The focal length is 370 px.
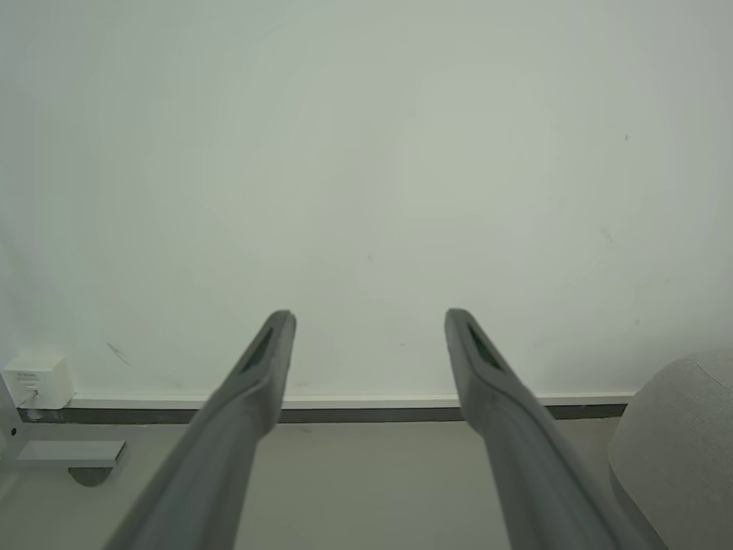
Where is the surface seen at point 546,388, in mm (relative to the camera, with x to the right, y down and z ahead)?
(384, 242, 786)

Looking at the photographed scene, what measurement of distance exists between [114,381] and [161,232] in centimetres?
32.9

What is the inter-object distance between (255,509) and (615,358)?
2.493 ft

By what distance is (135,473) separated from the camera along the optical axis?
0.621 m

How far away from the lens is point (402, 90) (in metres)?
0.550

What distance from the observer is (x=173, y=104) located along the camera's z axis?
1.741 ft

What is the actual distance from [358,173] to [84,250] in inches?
18.35

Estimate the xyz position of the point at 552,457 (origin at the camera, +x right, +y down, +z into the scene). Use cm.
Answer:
(3.3, 3.2, 6.4)

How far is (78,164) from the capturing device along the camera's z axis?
548 millimetres

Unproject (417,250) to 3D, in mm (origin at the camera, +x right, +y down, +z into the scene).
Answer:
(87, -42, 645)

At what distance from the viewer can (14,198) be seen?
558 millimetres

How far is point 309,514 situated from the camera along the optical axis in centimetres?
58.5

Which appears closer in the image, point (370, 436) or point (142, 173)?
point (142, 173)

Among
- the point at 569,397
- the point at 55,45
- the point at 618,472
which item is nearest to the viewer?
the point at 55,45

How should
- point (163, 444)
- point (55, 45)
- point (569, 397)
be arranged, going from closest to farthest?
1. point (55, 45)
2. point (163, 444)
3. point (569, 397)

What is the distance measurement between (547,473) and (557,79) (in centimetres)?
64.6

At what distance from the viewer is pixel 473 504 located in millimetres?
619

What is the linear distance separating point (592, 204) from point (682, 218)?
183mm

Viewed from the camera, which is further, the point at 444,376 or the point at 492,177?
the point at 444,376

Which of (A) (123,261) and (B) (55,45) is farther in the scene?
(A) (123,261)

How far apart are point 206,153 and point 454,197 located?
391 millimetres

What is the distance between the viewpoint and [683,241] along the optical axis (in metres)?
0.679

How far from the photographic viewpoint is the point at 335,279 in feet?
2.139
